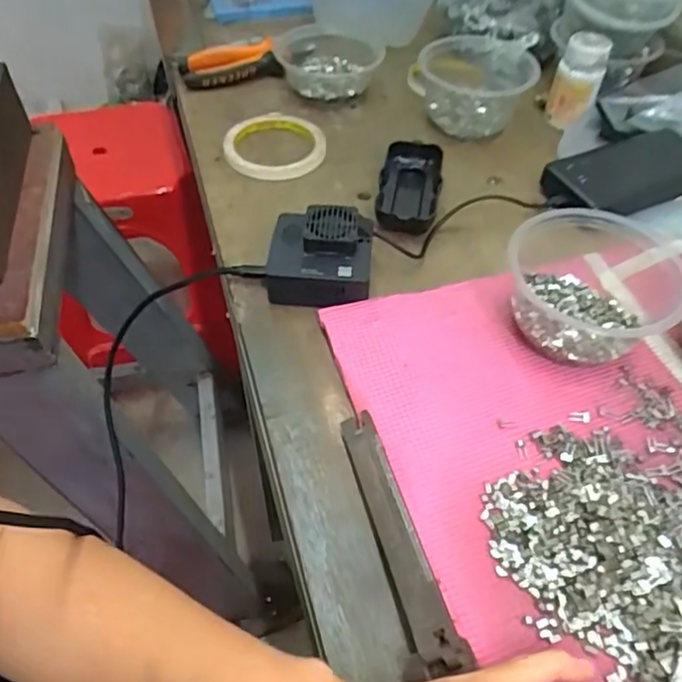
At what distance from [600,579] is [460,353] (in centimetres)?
16.5

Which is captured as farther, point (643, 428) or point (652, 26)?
point (652, 26)

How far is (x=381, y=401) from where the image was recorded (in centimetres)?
40.0

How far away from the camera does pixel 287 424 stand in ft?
1.303

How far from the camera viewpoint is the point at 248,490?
1.188 meters

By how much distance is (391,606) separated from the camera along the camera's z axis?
326mm

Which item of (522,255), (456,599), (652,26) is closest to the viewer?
(456,599)

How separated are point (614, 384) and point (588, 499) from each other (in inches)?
3.89

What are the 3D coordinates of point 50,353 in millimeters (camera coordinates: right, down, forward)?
(-258, 11, 532)

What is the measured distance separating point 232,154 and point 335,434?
0.316 m

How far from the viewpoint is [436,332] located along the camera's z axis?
429mm

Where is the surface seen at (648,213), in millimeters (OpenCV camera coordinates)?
(267, -111, 522)

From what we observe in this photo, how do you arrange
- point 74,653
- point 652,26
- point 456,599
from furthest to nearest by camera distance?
1. point 652,26
2. point 456,599
3. point 74,653

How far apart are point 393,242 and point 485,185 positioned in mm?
134

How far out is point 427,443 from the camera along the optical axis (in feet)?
1.258

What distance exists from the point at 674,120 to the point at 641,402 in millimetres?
334

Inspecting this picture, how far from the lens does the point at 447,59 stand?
64.7 centimetres

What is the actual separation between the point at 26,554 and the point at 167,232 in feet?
2.681

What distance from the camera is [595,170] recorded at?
52.6 centimetres

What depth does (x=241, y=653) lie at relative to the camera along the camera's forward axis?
0.898 feet

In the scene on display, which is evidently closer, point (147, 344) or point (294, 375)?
point (294, 375)

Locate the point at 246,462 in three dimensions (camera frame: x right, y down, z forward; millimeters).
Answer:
(-188, 242, 1194)
